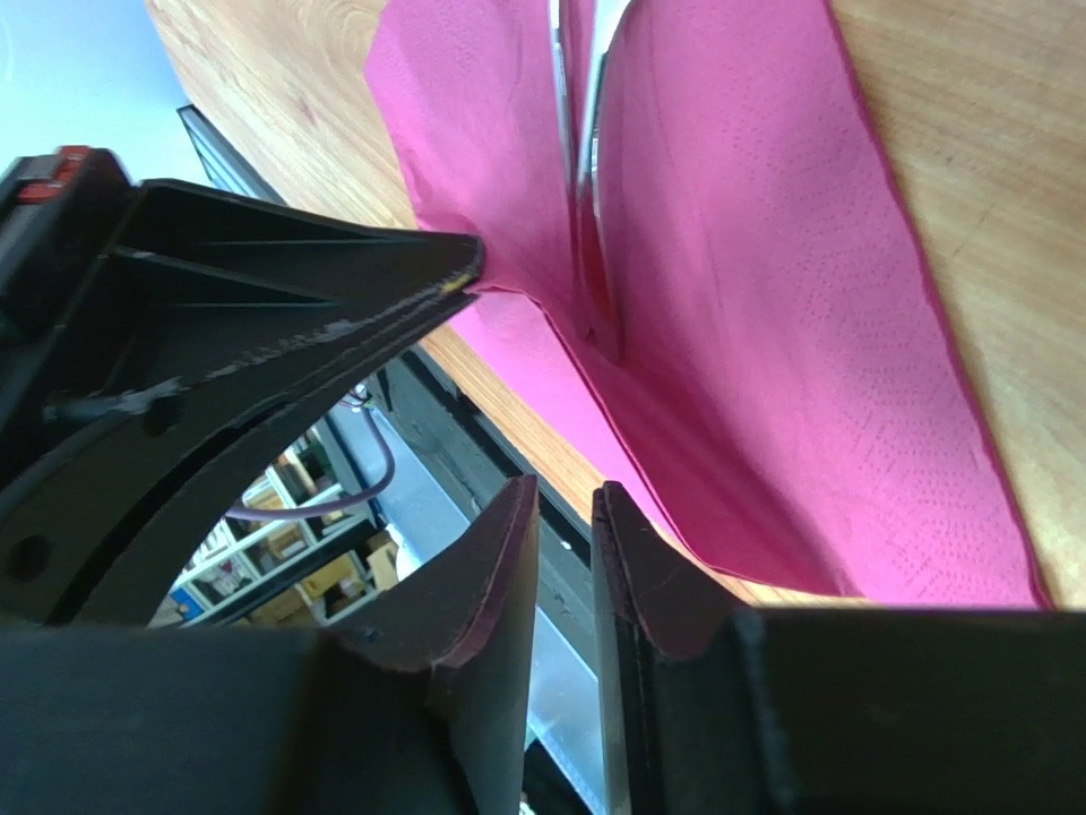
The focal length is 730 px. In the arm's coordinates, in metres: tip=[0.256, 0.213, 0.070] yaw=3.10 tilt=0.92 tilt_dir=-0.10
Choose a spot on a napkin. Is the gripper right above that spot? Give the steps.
Napkin: pixel (782, 426)
Where the gripper would land: (751, 368)
Error right in the image ≈ 0.011 m
Error up in the image ≈ -0.012 m
Image right, in the arm's axes = (cos(yaw), sin(yaw)) = (cos(3.10), sin(3.10)) = (-0.999, 0.042)
Image up, in the arm's axes = (-sin(yaw), cos(yaw)) = (-0.042, -0.999)
Move = error right × image right + error up × image up = 0.011 × (-0.999, 0.042) + (-0.012) × (-0.042, -0.999) = (-0.010, 0.012) m
Goal = tip + move = (0.256, 0.213) + (-0.010, 0.012) = (0.246, 0.225) m
Distance to move = √((-0.010)² + 0.012²) = 0.016 m
Lined up (within 0.02 m)? 0.016 < 0.02, so yes
